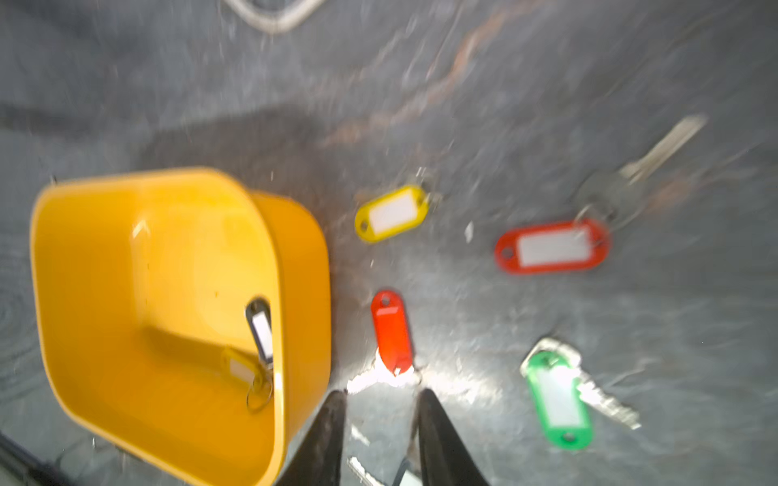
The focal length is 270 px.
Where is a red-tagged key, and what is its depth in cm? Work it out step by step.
Position in the image: (571, 245)
Edges: (549, 224), (555, 271)
Span in pixels = √((555 − 549)² + (271 − 224)²) = 47 px
Real span ≈ 2.2 cm
Distance = focal length × real span ÷ span in pixels = 270 × 2.2 ÷ 47 = 12.6 cm
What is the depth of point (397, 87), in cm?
16.1
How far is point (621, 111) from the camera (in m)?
0.124
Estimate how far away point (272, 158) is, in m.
0.199
